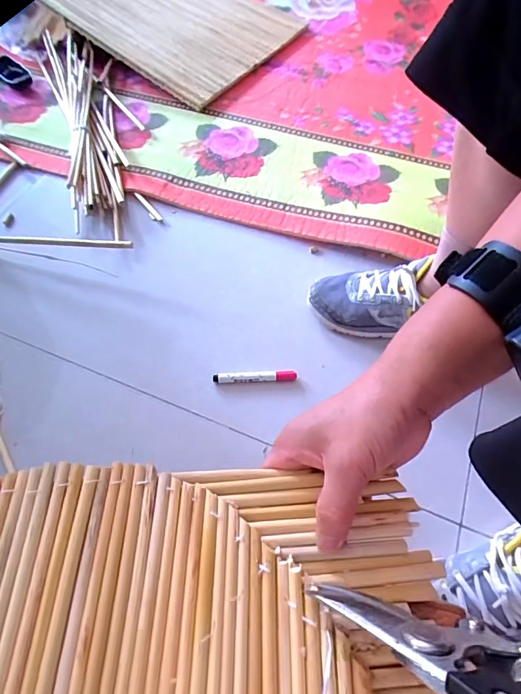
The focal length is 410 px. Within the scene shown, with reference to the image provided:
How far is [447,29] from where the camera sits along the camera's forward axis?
30.5cm

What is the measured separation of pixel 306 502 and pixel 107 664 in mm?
132

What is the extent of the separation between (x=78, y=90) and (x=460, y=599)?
1.00 m

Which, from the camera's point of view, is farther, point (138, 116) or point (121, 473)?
point (138, 116)

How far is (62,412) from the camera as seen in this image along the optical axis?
1.716ft

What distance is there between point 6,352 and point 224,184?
438 mm

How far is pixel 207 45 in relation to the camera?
34.64 inches

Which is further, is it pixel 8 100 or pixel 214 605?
pixel 8 100

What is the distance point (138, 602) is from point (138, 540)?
30 mm

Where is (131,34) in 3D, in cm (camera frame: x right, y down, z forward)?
(-25.9, -62.7, 84.3)

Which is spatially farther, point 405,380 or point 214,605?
point 405,380

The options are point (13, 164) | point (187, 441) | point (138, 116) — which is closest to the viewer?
point (187, 441)

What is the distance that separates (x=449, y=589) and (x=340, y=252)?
18.62 inches

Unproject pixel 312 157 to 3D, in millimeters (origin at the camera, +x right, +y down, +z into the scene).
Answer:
(98, -355, 782)

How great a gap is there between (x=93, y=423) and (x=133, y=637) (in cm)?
34.9

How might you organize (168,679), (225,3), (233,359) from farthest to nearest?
(225,3)
(233,359)
(168,679)

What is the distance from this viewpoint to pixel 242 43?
90.7 cm

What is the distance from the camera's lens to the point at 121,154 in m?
0.73

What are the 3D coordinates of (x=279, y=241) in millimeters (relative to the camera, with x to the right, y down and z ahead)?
(32, -172, 680)

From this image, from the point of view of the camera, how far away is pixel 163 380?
0.56 meters

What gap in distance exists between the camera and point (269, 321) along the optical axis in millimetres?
611

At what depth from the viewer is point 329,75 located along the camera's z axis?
0.91 metres

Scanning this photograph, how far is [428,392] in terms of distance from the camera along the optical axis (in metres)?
0.24
